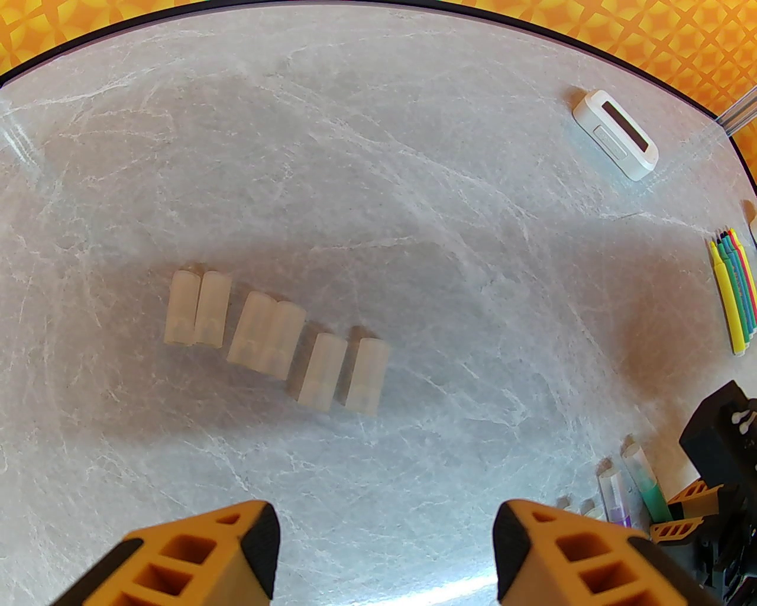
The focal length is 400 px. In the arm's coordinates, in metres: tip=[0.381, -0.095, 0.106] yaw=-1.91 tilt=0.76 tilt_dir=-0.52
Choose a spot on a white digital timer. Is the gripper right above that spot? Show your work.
White digital timer: pixel (600, 114)
Where the gripper would land: (324, 465)
Offset right in the picture ~ 0.219 m
Offset up in the picture ~ 0.259 m
Picture right, in the arm's axes = (cos(yaw), sin(yaw)) = (cos(-1.91), sin(-1.91)) = (-0.333, -0.943)
Picture up, in the arm's axes = (-sin(yaw), cos(yaw)) = (0.943, -0.333)
Move = offset right * picture right + offset up * picture up = 0.219 * (-0.333, -0.943) + 0.259 * (0.943, -0.333) = (0.171, -0.293) m
New position = tip + move = (0.381, -0.095) + (0.171, -0.293) = (0.552, -0.388) m
Distance to move = sqrt(0.171**2 + (-0.293)**2) = 0.339 m
Lined up (within 0.02 m)? 0.339 >= 0.02, so no
